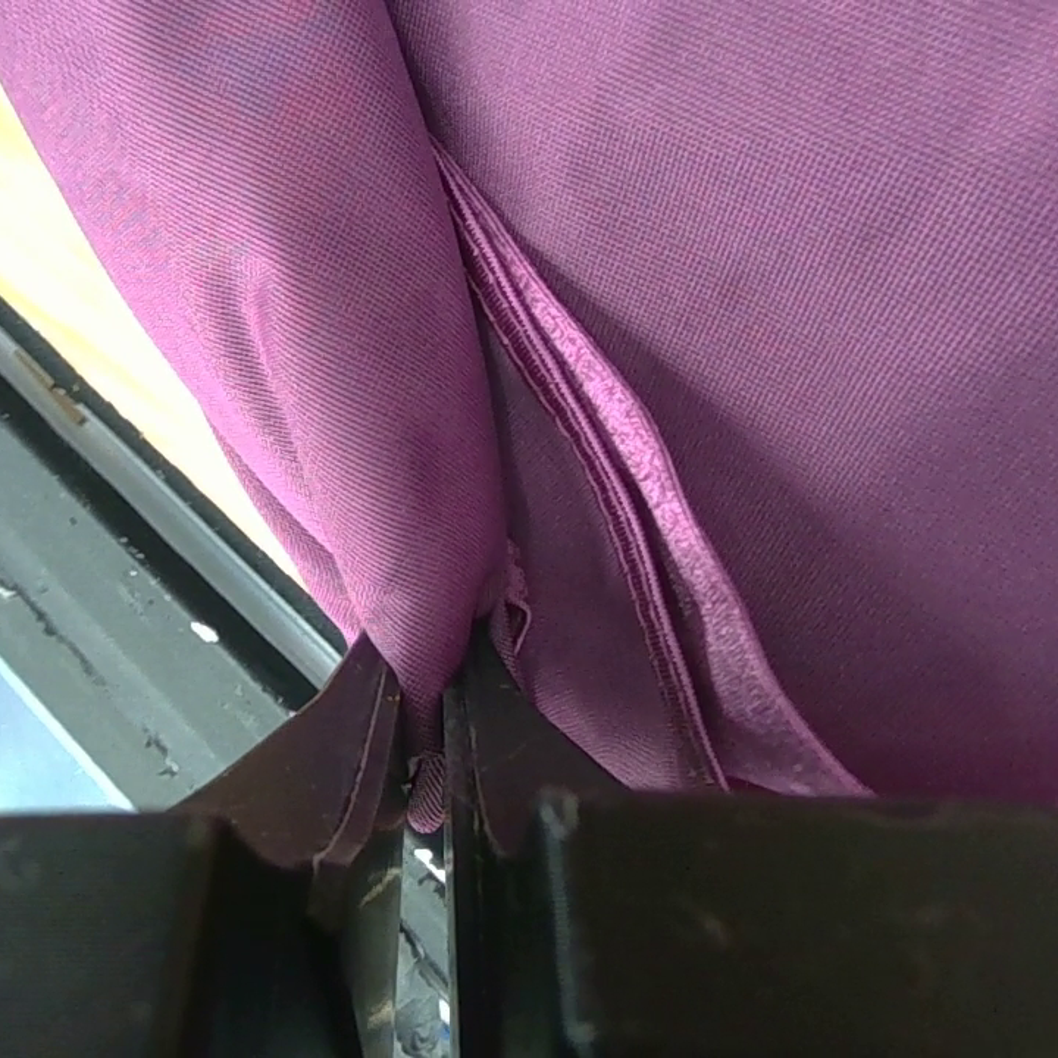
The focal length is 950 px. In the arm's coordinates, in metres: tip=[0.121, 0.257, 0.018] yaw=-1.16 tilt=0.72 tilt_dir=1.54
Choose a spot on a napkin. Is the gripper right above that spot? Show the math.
Napkin: pixel (933, 331)
Spot straight below the gripper: (459, 604)
Gap right in the image ≈ 0.057 m
Gap up in the image ≈ 0.063 m
Image right, in the arm's axes = (cos(yaw), sin(yaw)) = (cos(-1.16), sin(-1.16)) = (0.399, -0.917)
Image up, in the arm's axes = (-sin(yaw), cos(yaw)) = (0.917, 0.399)
Move = gap right × image right + gap up × image up = 0.057 × (0.399, -0.917) + 0.063 × (0.917, 0.399) = (0.081, -0.027) m
New position = tip + move = (0.121, 0.257) + (0.081, -0.027) = (0.202, 0.230) m
Length of the move = √(0.081² + (-0.027)²) = 0.085 m
Lined up (within 0.02 m)? 0.085 ≥ 0.02, so no
